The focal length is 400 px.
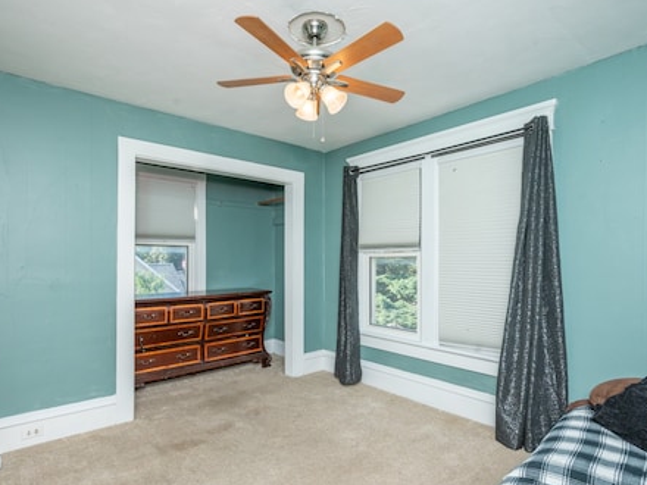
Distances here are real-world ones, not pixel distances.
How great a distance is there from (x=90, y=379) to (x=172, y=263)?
6.42ft

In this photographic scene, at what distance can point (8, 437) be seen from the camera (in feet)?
8.38

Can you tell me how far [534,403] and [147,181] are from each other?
4.25 meters

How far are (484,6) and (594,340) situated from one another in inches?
82.0

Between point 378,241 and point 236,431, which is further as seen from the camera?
point 378,241

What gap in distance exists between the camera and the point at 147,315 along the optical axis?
3738 mm

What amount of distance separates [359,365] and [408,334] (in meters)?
0.62

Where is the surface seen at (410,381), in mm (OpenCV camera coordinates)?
(800, 1281, 3586)

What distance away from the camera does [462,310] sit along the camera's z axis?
3.29m

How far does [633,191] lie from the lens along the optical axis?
243cm

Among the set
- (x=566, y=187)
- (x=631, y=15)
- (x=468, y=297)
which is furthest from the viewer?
(x=468, y=297)

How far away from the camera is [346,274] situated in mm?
4056

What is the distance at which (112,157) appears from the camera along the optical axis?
3102mm

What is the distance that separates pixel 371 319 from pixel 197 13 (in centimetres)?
309

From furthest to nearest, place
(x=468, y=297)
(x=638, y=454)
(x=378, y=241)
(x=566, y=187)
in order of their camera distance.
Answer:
(x=378, y=241) → (x=468, y=297) → (x=566, y=187) → (x=638, y=454)

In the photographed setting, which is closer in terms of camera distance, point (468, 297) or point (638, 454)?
point (638, 454)

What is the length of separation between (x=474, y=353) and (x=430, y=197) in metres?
1.37

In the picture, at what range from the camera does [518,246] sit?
9.14ft

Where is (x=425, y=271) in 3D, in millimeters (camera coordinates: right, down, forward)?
(907, 265, 3536)

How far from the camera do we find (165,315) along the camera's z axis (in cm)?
383

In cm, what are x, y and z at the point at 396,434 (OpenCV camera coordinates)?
(53, 141, 284)

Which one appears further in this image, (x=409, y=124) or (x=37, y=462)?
(x=409, y=124)

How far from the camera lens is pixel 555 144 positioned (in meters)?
2.78
